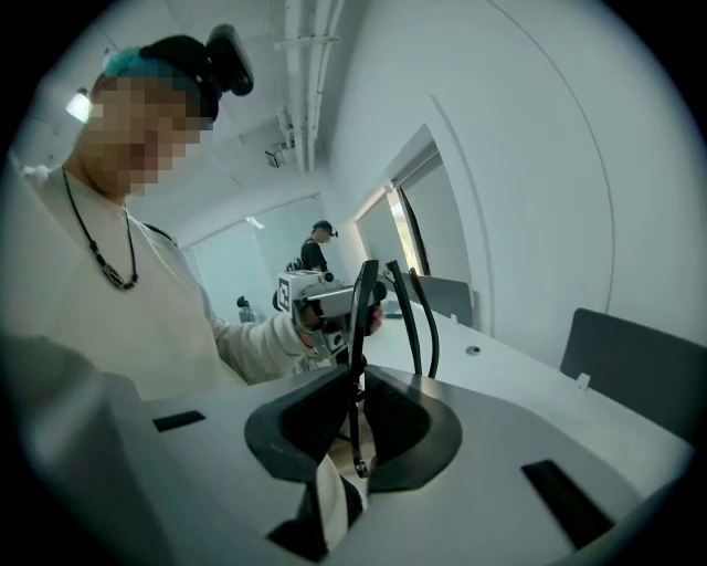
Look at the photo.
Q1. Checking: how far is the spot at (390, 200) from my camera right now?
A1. ~1.449 meters

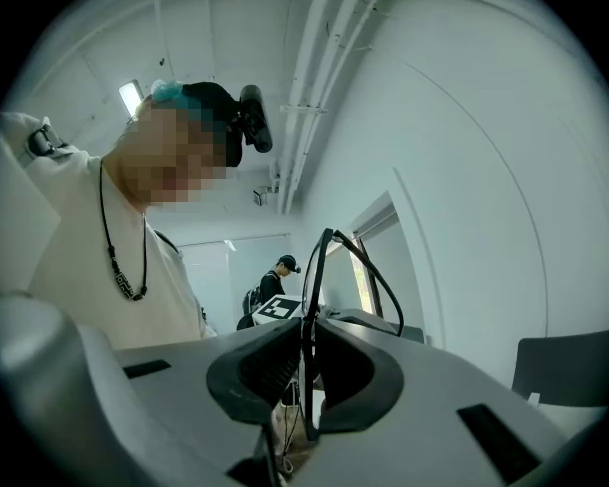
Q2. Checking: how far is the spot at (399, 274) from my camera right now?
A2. ~1.035 meters

